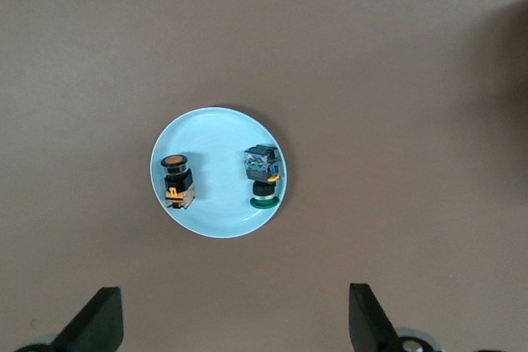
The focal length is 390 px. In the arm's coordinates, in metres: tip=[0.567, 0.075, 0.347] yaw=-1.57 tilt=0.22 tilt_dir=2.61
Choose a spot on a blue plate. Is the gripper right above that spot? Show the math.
Blue plate: at (213, 137)
Spot straight below the gripper: (285, 119)
Offset right in the image ≈ -0.096 m
Offset up in the image ≈ -0.024 m
Image right, in the arm's axes = (cos(yaw), sin(yaw)) = (cos(-1.57), sin(-1.57)) = (0.001, -1.000)
Image up, in the arm's axes = (-sin(yaw), cos(yaw)) = (1.000, 0.001)
Move = offset right · image right + offset up · image up = -0.096 · (0.001, -1.000) + (-0.024) · (1.000, 0.001) = (-0.024, 0.096) m
Target = tip + move = (0.567, 0.075) + (-0.024, 0.096) = (0.543, 0.171) m
Distance to move = √((-0.024)² + 0.096²) = 0.099 m
Lined up (within 0.02 m)? 0.099 ≥ 0.02, so no
